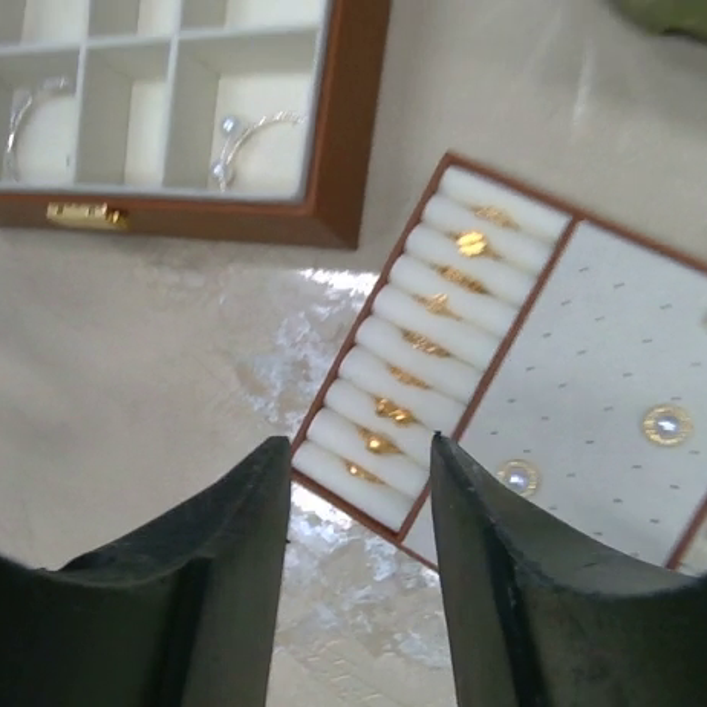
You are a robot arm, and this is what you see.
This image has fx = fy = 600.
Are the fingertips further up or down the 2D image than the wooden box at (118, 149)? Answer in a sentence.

The fingertips are further down in the 2D image.

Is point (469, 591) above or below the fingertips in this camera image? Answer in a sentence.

Point (469, 591) appears below the fingertips in the camera image.

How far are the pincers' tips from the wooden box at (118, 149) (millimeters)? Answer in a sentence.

The fingertips are 257 millimeters from the wooden box at (118, 149).

